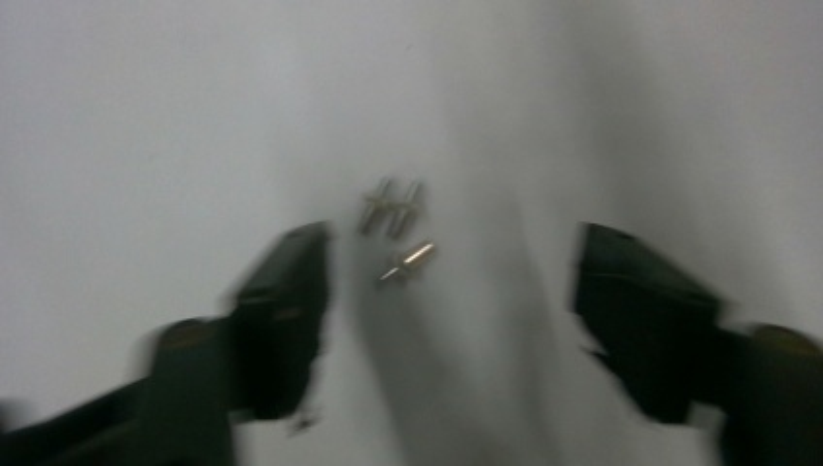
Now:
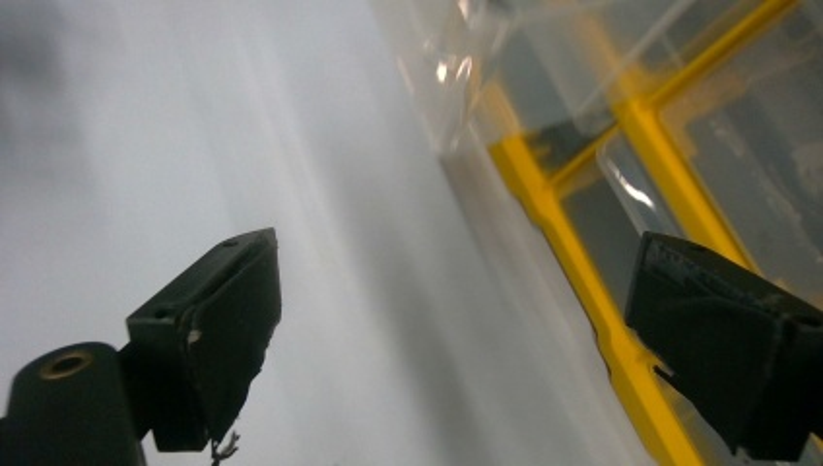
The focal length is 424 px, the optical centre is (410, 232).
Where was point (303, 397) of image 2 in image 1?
[339, 42]
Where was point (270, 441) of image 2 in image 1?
[276, 120]
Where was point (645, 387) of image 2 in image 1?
out of view
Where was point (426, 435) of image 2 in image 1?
[586, 139]
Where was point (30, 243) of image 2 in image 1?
out of view
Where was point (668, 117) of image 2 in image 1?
out of view
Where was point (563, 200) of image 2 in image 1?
out of view
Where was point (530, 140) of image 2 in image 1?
out of view
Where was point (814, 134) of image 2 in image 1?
out of view
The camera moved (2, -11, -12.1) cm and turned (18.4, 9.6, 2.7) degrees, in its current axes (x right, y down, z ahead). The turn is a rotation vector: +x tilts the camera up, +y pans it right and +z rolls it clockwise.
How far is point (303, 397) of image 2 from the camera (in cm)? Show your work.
In image 1: (339, 42)
Lens distortion: small
Without the rotation = (339, 42) rotated by (-18.4, -9.6, -2.7) degrees = (266, 190)
Shift in y = 190 − 397 = -207 px
Pixels from centre = 190 − 232 = -42 px
Depth = (focal length × move down − pixels from centre × move ahead) / shift = (424 × (-11) − (-42) × (-12.1)) / (-207) = (-4664 − 508.2) / (-207) = -5172.2 / (-207) = 25.0 cm
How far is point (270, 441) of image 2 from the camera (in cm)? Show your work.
In image 1: (276, 120)
Lens distortion: small
Without the rotation = (276, 120) rotated by (-18.4, -9.6, -2.7) degrees = (196, 264)
Shift in y = 264 − 441 = -177 px
Pixels from centre = 264 − 232 = 32 px
Depth = (focal length × move down − pixels from centre × move ahead) / shift = (424 × (-11) − 32 × (-12.1)) / (-177) = (-4664 − (-387.2)) / (-177) = -4276.8 / (-177) = 24.2 cm
